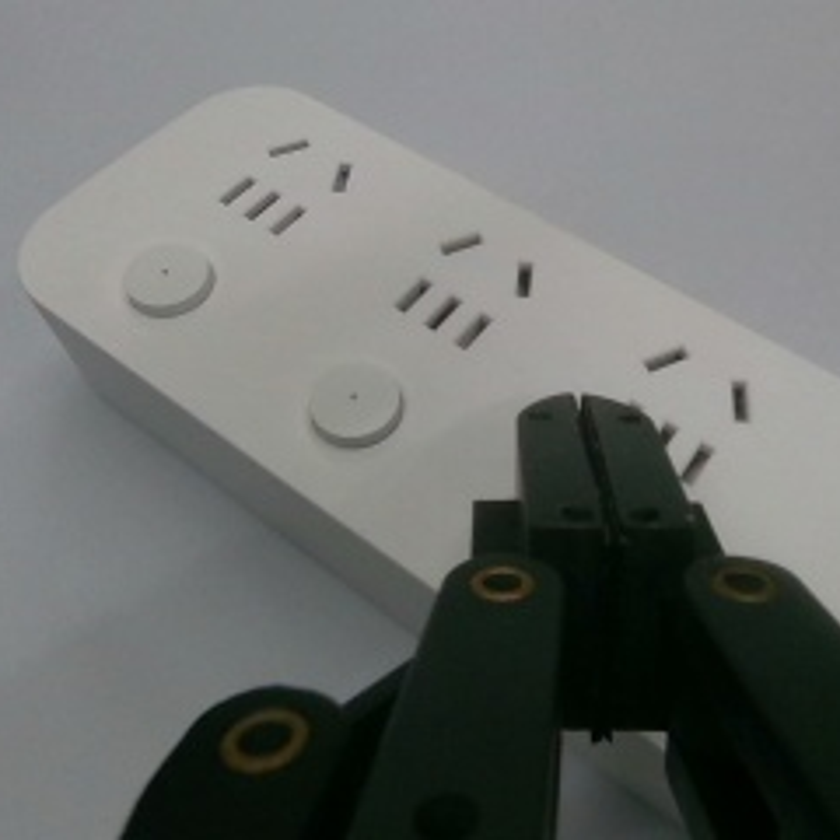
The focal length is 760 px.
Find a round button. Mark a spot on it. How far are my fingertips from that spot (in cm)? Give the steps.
Where the fingertips would meet: at (565, 470), depth ≈ 11.4 cm
Round button: at (169, 274), depth ≈ 12.9 cm
Ahead = object depth - fingertip depth = 12.9 - 11.4 = 1.5 cm
Right of the fingertips ≈ -6.6 cm
Down from the fingertips ≈ -3.2 cm
Total distance = sqrt(ahead^2 + right^2 + down^2) = sqrt(1.5^2 + (-6.6)^2 + (-3.2)^2) = 7.5 cm
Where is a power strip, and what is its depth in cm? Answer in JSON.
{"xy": [306, 302], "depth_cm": 12.9}
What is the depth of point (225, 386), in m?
0.121
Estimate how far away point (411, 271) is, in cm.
13.2
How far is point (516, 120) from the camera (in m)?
0.200
